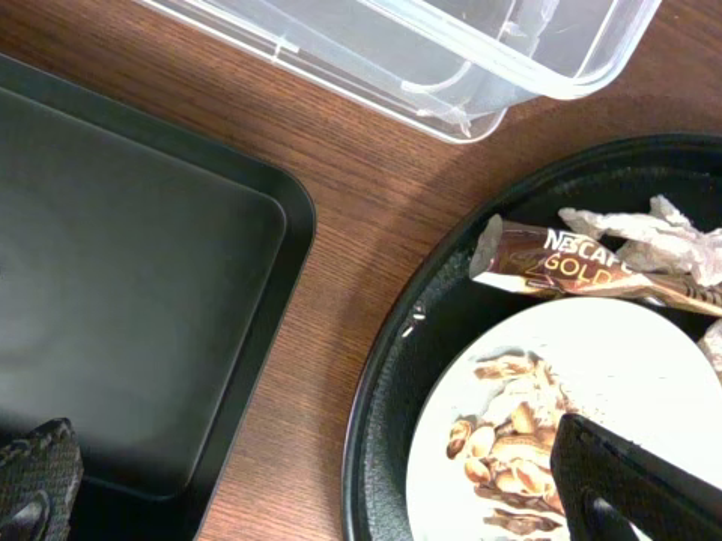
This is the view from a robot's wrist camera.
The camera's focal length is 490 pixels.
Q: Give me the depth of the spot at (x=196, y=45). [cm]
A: about 23.6 centimeters
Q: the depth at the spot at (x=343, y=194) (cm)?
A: about 25.7 centimeters
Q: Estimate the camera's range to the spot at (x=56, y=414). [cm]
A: about 23.0 centimeters
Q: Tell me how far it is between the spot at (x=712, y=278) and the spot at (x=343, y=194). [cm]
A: about 19.0 centimeters
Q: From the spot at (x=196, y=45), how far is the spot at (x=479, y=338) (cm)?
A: about 20.6 centimeters
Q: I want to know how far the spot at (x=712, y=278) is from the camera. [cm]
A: about 25.8 centimeters
